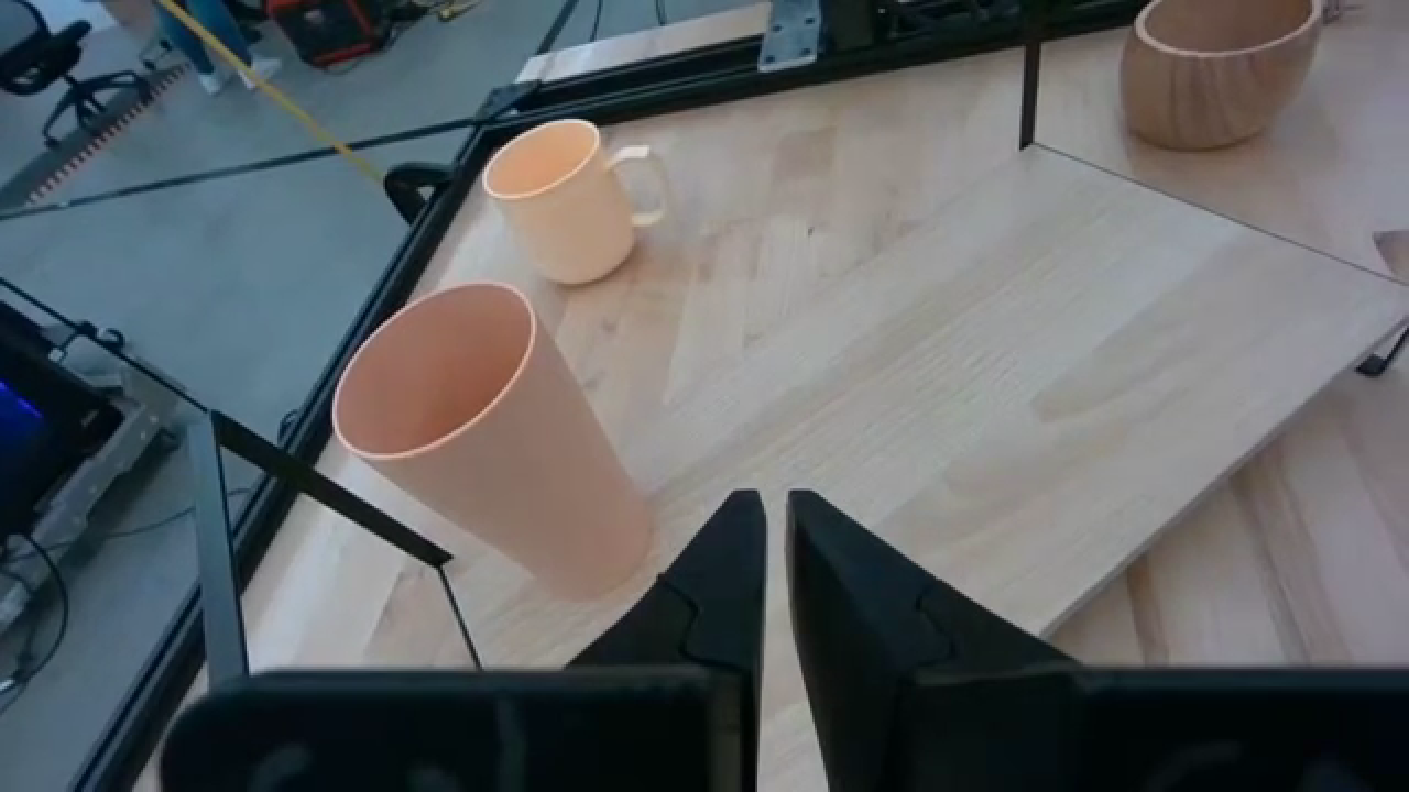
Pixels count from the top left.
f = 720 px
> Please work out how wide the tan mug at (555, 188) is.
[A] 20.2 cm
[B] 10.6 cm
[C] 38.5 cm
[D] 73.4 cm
B
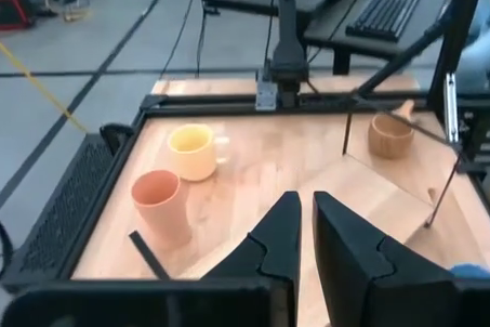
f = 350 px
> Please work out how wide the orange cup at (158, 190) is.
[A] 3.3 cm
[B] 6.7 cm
B
